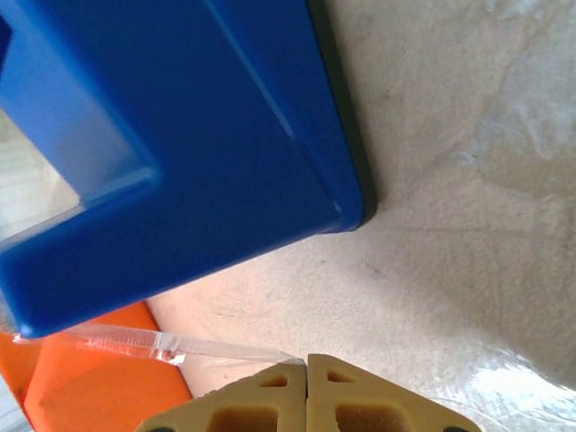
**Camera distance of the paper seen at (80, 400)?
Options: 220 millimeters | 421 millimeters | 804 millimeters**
220 millimeters

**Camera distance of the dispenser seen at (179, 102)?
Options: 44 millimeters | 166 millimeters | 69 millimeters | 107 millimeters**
69 millimeters

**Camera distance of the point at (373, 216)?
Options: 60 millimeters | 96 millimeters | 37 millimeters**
96 millimeters

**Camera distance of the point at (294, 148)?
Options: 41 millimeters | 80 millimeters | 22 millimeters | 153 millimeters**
80 millimeters

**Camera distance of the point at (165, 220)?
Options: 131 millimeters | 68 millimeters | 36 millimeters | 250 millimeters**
68 millimeters

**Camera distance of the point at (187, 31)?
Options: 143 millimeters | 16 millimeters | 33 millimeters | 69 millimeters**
69 millimeters

